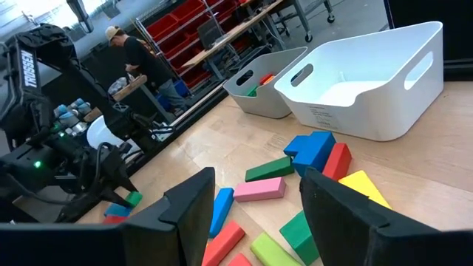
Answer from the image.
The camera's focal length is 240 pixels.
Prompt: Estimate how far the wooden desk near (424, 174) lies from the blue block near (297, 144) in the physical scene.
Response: Approx. 14.9 cm

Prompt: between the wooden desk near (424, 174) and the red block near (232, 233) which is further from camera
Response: The red block

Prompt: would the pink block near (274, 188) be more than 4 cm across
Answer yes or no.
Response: No

